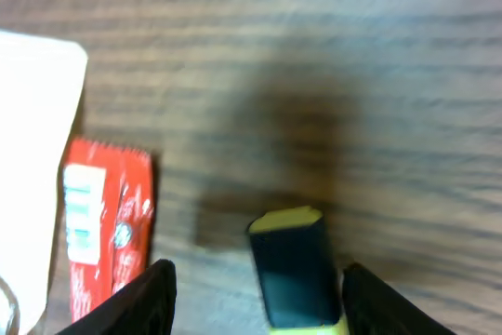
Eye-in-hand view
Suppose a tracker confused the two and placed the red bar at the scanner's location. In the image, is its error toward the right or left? Right.
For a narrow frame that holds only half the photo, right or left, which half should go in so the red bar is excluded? Right.
